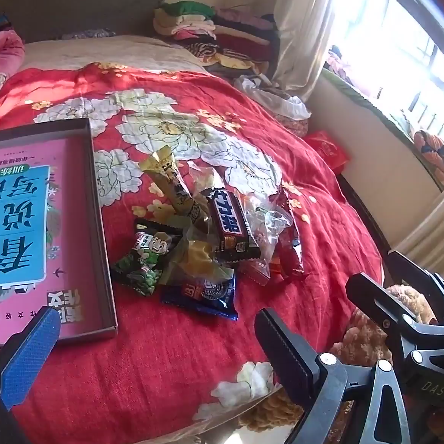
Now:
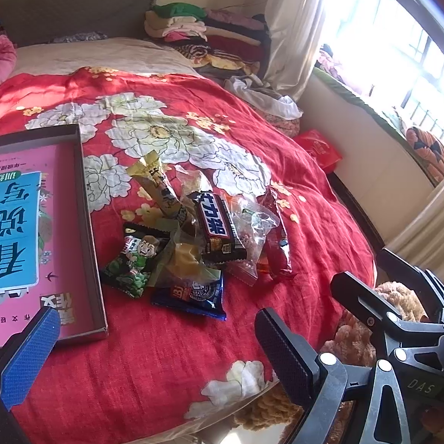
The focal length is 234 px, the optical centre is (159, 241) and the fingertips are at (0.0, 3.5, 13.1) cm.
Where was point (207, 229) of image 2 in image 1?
[221, 226]
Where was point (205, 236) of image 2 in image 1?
[219, 234]
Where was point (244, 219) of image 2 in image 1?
[257, 217]
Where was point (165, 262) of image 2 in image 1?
[177, 260]
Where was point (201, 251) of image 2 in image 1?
[215, 249]
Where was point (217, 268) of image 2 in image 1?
[229, 266]
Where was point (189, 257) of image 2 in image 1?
[202, 255]
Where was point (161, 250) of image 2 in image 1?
[174, 247]
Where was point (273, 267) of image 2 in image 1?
[285, 267]
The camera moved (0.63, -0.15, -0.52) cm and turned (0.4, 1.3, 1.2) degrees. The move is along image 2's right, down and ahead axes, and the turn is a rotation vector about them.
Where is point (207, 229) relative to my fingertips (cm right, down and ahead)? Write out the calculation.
Same point in image 1: (221, 226)
Lens distortion: small
Corrected for the turn = (221, 226) rotated by (-0.4, -1.3, -1.2) degrees = (215, 226)
Shift in x = 215 - 207 = 8 px, too small to triangulate
Depth by eye ~ 19.9 cm
Right of the camera = (x - centre x) * depth / focal length = (207 - 159) * 19.9 / 234 = 4.1 cm
Down from the camera = (y - centre y) * depth / focal length = (229 - 241) * 19.9 / 234 = -1.0 cm
Offset = (right, down, depth) - fingertips = (4.1, -1.0, 19.9) - (0.0, 3.5, 13.1) = (4.1, -4.5, 6.8) cm
Is that point where the fingertips would close? no
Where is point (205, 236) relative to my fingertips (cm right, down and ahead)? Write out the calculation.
Same point in image 1: (219, 234)
Lens distortion: small
Corrected for the turn = (219, 234) rotated by (-0.4, -1.3, -1.2) degrees = (213, 234)
Shift in x = 213 - 205 = 8 px, too small to triangulate
Depth by eye ~ 19.7 cm
Right of the camera = (x - centre x) * depth / focal length = (205 - 159) * 19.7 / 234 = 3.9 cm
Down from the camera = (y - centre y) * depth / focal length = (236 - 241) * 19.7 / 234 = -0.4 cm
Offset = (right, down, depth) - fingertips = (3.9, -0.4, 19.7) - (0.0, 3.5, 13.1) = (3.9, -3.9, 6.6) cm
Is that point where the fingertips would close? no
